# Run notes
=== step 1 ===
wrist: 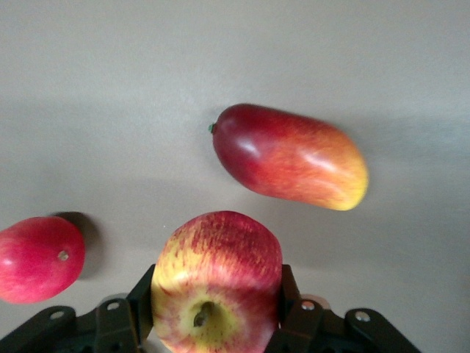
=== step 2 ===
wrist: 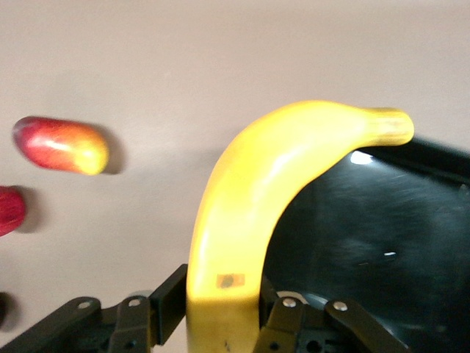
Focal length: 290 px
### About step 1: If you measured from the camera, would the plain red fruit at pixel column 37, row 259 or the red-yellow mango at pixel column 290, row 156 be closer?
Closer: the red-yellow mango

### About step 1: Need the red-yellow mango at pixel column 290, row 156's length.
It comes to about 117 mm.

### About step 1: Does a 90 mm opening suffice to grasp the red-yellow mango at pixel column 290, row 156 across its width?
Yes.

